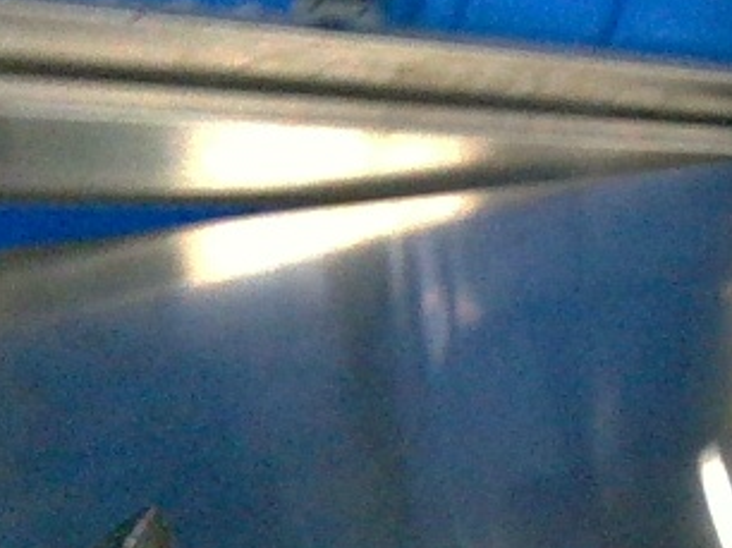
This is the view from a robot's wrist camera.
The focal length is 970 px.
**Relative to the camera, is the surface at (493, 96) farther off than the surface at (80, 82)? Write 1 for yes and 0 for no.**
1

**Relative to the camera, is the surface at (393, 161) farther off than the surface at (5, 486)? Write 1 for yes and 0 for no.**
1

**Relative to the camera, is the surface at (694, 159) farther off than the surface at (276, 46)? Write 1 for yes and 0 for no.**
1

